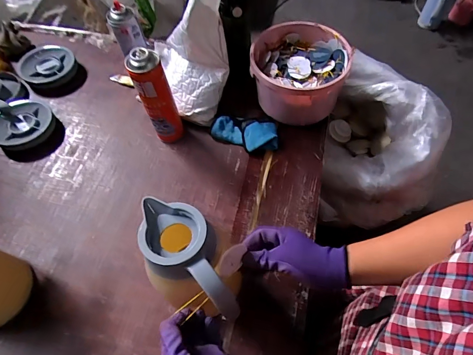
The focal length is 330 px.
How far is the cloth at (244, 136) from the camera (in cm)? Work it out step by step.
Edges: (210, 131), (278, 138)
Physical size ≈ 16.2 cm
Size in the image = sqrt((278 - 210)^2 + (138 - 131)^2) = 68 px
Depth = focal length * physical size / size in the image = 330 * 16.2 / 68 = 78.6 cm
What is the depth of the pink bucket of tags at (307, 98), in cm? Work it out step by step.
Edges: (301, 21), (301, 126)
Physical size ≈ 25.0 cm
Size in the image = 126 - 21 = 105 px
Depth = focal length * physical size / size in the image = 330 * 25.0 / 105 = 78.6 cm
